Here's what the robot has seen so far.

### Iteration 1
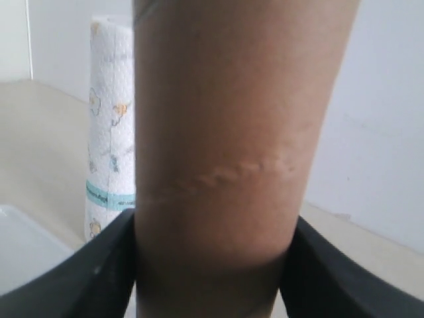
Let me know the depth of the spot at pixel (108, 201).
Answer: 35.0 centimeters
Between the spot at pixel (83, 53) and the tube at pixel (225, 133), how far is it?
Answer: 72.3 centimeters

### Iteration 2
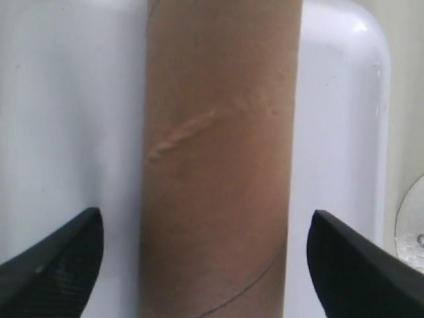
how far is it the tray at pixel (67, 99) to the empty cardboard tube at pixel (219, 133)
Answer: 6.3 centimeters
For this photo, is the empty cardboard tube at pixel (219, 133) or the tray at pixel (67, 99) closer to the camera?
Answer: the empty cardboard tube
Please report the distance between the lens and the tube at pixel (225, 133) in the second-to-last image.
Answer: 6.8 centimeters
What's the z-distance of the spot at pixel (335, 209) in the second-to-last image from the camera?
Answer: 51.6 centimeters

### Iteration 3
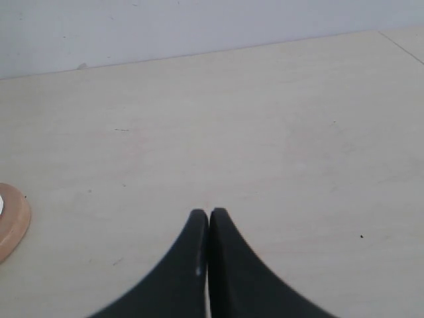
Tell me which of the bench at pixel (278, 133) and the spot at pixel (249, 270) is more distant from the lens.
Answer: the bench at pixel (278, 133)
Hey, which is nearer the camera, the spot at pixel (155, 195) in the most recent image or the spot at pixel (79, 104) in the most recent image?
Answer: the spot at pixel (155, 195) in the most recent image
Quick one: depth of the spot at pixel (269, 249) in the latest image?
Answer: 28.8 centimeters
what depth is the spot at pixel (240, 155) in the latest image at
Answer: 39.3 centimeters
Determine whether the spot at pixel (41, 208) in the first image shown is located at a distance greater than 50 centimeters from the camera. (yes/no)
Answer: no
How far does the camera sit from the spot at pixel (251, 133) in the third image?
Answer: 42.7 centimeters
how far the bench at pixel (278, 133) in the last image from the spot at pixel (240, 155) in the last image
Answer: 6.6 centimeters
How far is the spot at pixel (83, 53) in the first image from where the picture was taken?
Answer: 70.6 centimeters
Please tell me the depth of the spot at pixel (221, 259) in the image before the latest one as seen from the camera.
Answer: 9.2 centimeters
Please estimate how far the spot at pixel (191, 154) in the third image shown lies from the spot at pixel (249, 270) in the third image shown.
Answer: 33.0 centimeters
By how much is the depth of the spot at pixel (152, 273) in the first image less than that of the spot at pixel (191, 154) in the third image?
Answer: 31.4 centimeters
